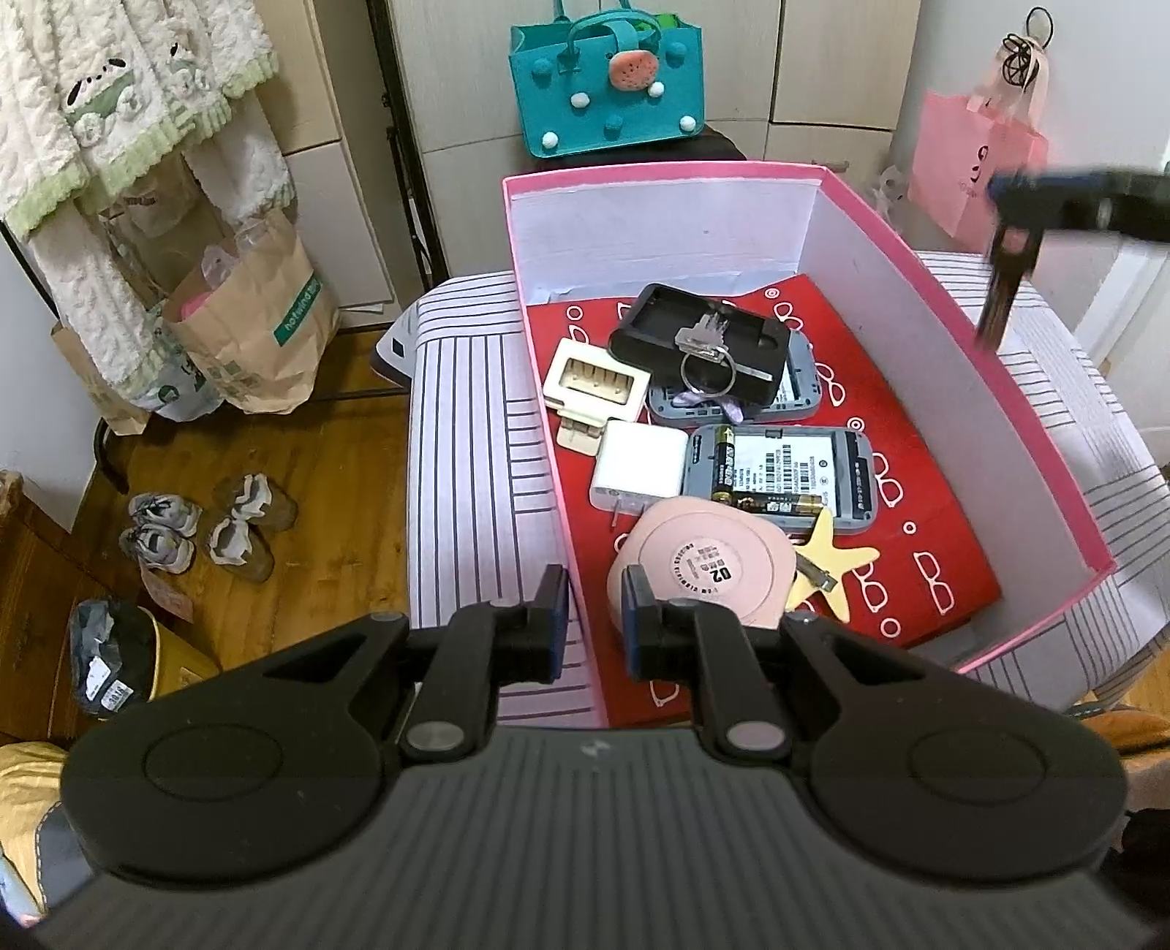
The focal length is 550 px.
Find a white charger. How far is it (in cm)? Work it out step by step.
Location: (640, 466)
Endpoints: (631, 514), (645, 424)
Apparent size = √((645 − 631)² + (514 − 424)²) = 91 px
Actual size ≈ 4.5 cm
Depth = focal length × actual size / apparent size = 550 × 4.5 / 91 = 27.2 cm
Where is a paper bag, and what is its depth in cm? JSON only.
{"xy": [257, 337], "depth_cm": 85.7}
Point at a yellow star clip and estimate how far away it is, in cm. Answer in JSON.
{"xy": [826, 559], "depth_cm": 22.7}
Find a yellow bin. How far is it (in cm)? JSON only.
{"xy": [180, 664], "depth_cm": 67.8}
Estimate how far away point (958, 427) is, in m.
0.23
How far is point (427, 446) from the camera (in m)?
0.31
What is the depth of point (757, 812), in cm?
4.7
